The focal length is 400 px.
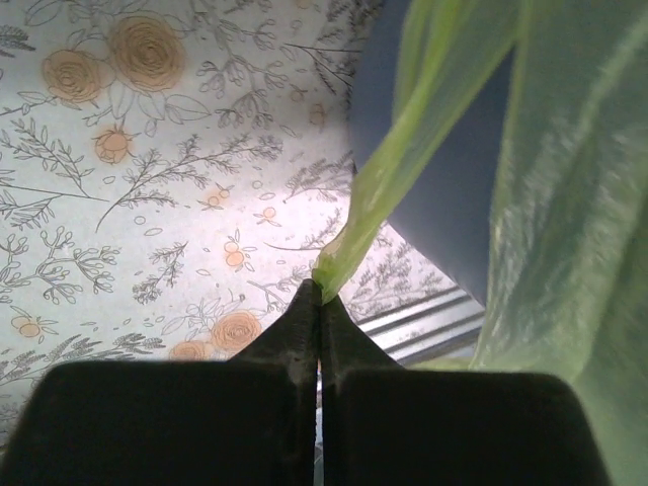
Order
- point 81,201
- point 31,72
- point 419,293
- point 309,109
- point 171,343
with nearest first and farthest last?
point 31,72 < point 81,201 < point 309,109 < point 171,343 < point 419,293

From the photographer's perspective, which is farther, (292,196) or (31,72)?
(292,196)

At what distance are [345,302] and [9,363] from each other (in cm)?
24.4

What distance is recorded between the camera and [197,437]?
0.031 m

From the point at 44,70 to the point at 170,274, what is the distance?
0.459 ft

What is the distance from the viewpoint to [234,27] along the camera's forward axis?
23.0cm

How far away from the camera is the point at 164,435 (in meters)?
0.031

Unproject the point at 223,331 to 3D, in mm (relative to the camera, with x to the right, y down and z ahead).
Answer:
(-80, 65, 313)

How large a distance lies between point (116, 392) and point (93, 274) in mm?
263

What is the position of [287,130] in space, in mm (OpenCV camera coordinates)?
(-25, -81, 266)

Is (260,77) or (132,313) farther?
(132,313)

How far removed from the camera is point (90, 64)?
212 mm

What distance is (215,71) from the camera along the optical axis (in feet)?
0.771

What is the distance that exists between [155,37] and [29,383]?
9.77 inches

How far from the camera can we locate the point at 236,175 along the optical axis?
266 millimetres

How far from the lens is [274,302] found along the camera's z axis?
31.9 cm

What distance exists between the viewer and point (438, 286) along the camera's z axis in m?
0.363
